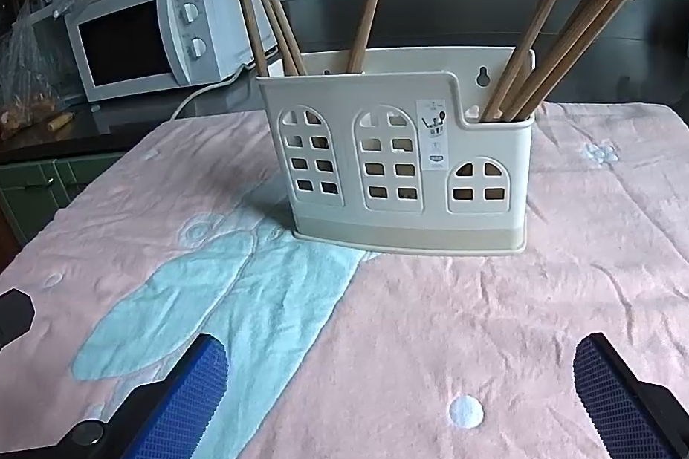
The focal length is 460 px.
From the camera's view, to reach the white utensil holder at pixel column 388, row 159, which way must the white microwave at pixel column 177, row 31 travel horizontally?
right

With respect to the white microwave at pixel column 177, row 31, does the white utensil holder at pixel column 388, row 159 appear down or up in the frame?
down

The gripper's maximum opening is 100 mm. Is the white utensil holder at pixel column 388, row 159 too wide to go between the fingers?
Yes.

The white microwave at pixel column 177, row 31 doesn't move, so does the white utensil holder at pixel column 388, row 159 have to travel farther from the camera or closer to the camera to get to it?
farther

